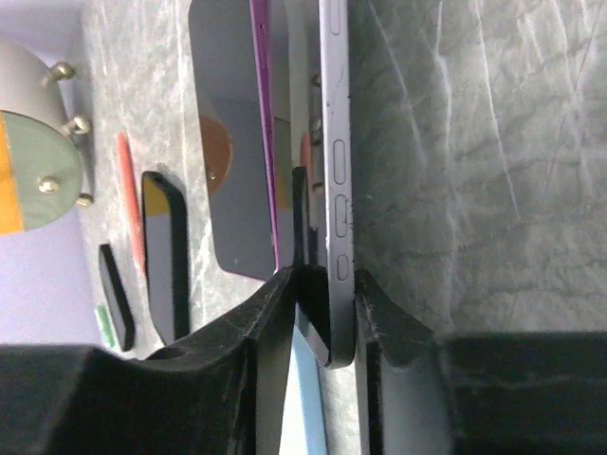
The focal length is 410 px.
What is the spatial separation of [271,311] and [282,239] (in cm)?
7.2

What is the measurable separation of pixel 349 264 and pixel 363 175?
0.04m

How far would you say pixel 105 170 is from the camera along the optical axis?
55.4 cm

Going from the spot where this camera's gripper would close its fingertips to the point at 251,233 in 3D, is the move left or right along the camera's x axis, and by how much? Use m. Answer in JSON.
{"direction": "left", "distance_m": 0.032}

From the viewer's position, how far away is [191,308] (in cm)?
34.0

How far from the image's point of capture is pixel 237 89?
0.19 meters

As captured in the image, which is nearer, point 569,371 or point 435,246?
point 569,371

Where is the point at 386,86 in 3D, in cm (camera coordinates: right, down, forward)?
(2.6, -4.4, 12.7)

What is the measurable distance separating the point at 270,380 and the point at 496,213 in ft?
0.23

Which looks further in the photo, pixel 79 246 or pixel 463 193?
pixel 79 246

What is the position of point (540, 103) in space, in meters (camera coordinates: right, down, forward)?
(0.054, -0.028, 0.089)

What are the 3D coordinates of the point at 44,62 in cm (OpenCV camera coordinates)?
(-40.8, -26.2, 68.3)

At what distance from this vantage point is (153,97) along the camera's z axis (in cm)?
33.5

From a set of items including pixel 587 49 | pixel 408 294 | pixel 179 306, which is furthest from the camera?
pixel 179 306

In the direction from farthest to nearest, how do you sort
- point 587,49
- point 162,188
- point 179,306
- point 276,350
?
point 179,306 > point 162,188 > point 276,350 > point 587,49

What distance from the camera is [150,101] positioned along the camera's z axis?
13.51 inches

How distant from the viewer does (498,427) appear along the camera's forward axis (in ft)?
0.09

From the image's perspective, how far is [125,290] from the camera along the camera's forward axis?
57.0 cm

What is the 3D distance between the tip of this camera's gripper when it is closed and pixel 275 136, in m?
0.06

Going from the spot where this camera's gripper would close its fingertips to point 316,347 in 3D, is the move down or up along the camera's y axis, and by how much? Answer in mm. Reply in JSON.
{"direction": "down", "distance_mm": 22}

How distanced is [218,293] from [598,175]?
24.0 centimetres

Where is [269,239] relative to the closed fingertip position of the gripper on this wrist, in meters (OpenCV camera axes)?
(-0.023, -0.013, 0.036)

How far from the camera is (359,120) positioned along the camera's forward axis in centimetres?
14.0

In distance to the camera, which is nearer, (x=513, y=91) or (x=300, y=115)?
(x=513, y=91)

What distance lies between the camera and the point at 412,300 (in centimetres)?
13.3

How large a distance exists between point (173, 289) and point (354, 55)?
0.25m

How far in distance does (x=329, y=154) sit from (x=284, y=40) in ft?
0.19
